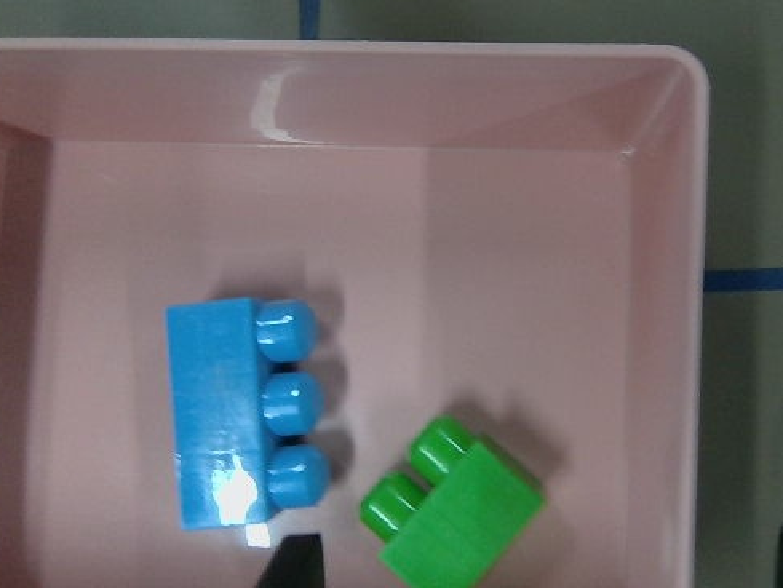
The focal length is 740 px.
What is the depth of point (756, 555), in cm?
33.1
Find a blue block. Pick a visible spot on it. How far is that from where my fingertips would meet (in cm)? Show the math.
Where the fingertips would meet: pixel (545, 548), depth ≈ 16.0 cm
Blue block: pixel (243, 468), depth ≈ 30.8 cm
Ahead = object depth − fingertip depth = 30.8 − 16.0 = 14.8 cm
Right of the fingertips ≈ -11.4 cm
Down from the fingertips ≈ 2.0 cm
Total distance = √(ahead² + right² + down²) = √(14.8² + (-11.4)² + 2.0²) = 18.8 cm
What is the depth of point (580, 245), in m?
0.341
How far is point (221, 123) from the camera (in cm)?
32.6
